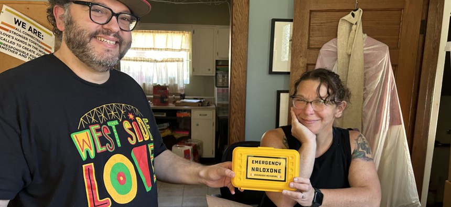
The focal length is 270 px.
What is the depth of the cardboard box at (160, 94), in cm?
432.0
